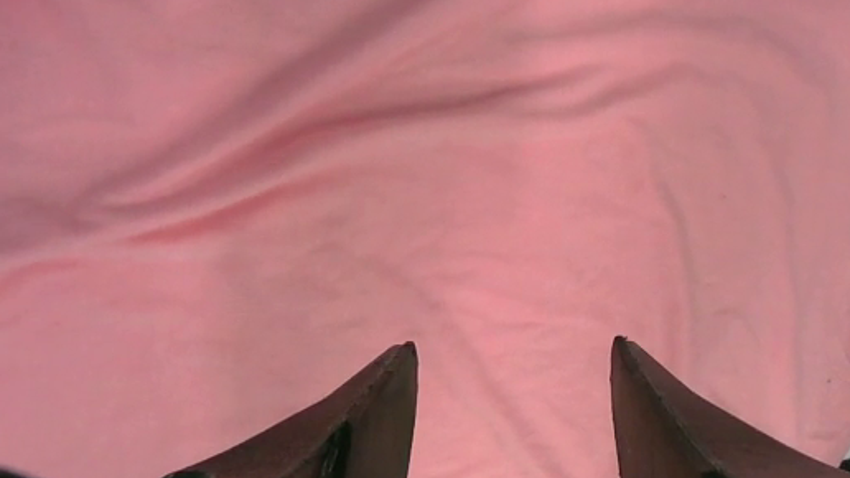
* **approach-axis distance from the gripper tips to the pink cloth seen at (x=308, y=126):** 0.14 metres
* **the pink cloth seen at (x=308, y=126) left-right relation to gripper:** left
